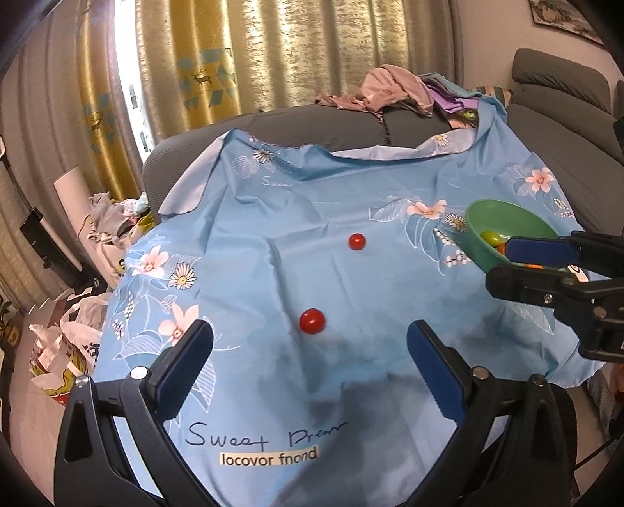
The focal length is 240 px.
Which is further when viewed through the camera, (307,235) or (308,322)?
(307,235)

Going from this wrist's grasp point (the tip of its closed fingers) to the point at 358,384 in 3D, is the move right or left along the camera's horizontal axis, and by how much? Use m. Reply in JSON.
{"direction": "right", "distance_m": 0.042}

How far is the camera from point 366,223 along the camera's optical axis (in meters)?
0.426

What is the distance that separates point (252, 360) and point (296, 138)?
0.567 metres

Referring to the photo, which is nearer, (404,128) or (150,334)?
(150,334)

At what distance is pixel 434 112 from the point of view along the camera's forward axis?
66.5 centimetres

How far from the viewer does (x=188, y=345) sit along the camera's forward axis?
0.081m

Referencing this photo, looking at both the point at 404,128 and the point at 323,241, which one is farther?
the point at 404,128

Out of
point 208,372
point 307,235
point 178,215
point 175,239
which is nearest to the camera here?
point 208,372

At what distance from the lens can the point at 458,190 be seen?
53.5 centimetres

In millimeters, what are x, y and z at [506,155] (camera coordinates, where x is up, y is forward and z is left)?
(359, 591, -697)

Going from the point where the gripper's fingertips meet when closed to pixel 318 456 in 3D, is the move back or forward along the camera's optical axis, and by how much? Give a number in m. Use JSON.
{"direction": "forward", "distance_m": 0.024}

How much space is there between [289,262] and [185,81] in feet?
3.175

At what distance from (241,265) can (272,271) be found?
6.9cm

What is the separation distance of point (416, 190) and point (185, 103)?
3.283 feet

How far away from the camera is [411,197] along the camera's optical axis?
0.498 meters

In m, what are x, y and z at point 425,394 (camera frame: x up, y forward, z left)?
(-0.136, 0.186, -0.110)

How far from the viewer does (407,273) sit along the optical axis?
1.123ft

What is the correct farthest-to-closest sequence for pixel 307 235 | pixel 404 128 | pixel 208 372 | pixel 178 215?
1. pixel 404 128
2. pixel 178 215
3. pixel 307 235
4. pixel 208 372

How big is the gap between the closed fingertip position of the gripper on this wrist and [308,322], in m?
0.148

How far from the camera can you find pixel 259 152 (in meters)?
0.589

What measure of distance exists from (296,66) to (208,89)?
1.316 feet

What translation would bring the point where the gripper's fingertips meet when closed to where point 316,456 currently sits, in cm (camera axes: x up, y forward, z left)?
(-14.1, 2.4, -0.4)

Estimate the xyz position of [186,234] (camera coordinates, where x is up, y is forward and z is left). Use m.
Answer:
(0.044, 0.462, 0.271)

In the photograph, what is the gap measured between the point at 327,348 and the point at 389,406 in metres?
0.104

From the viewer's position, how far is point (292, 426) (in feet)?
0.625

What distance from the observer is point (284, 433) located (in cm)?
18.4
